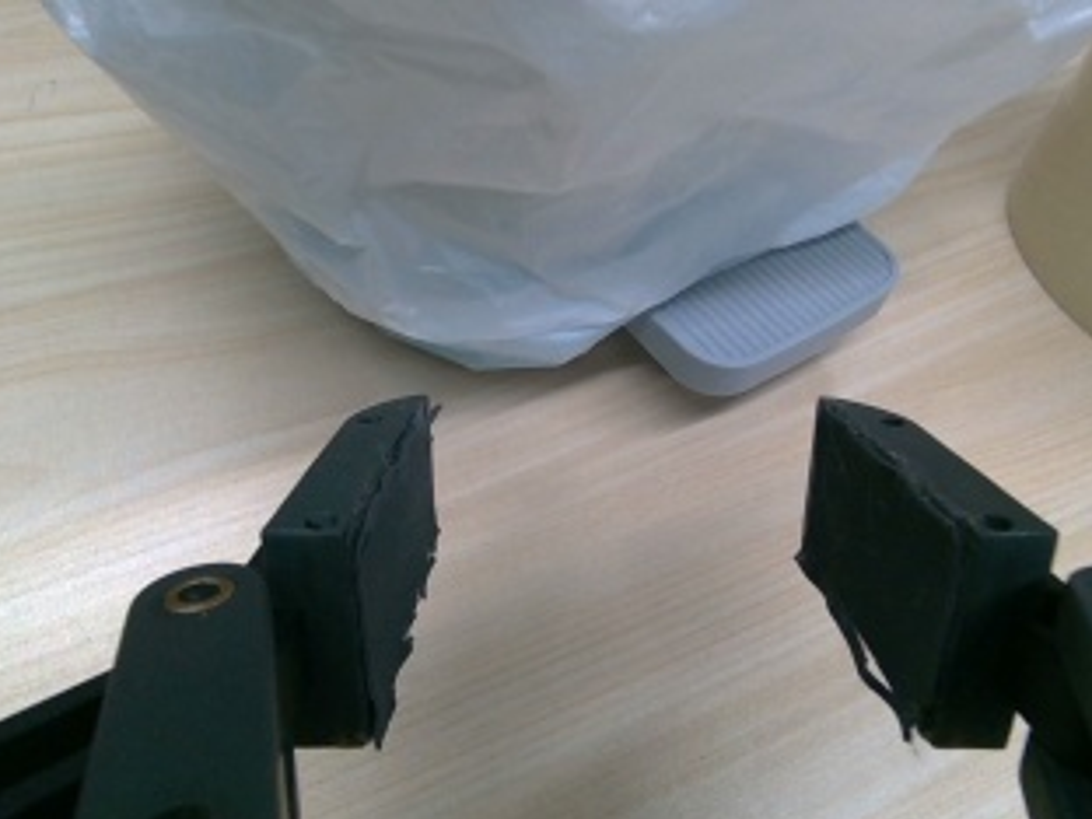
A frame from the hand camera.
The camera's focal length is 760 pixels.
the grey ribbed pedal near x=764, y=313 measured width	1.1 in
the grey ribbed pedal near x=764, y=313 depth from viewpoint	6.8 in
